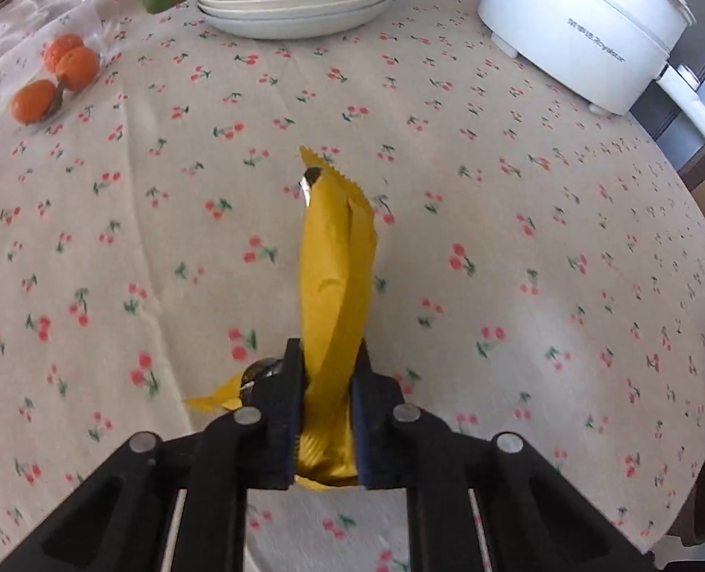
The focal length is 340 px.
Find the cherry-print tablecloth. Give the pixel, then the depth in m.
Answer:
(118,227), 0.134 m

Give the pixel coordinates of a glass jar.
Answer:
[1,42]

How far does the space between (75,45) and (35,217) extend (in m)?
0.17

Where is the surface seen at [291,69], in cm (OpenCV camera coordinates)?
(-3.9, -14.6, 19.4)

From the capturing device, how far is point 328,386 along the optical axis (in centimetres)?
8.8

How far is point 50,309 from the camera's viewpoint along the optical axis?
0.11 m

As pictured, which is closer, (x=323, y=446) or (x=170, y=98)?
(x=323, y=446)

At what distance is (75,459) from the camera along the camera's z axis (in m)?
0.09

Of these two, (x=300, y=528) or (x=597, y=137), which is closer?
(x=300, y=528)

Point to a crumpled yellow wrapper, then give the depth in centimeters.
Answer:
(337, 270), 8.7 centimeters

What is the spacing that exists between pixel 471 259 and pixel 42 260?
220 millimetres

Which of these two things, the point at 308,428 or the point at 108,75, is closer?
the point at 308,428

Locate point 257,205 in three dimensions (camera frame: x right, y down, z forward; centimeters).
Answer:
(-4.4, -3.7, 15.2)

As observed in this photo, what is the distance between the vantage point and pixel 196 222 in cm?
14.3

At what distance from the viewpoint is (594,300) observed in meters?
0.15

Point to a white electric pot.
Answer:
(582, 20)

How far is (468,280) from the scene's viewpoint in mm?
156

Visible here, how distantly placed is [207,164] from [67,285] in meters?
0.10

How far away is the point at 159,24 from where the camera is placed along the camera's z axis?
0.648ft

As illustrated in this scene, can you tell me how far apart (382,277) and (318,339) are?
6.7 cm

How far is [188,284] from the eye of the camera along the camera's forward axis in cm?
13.2
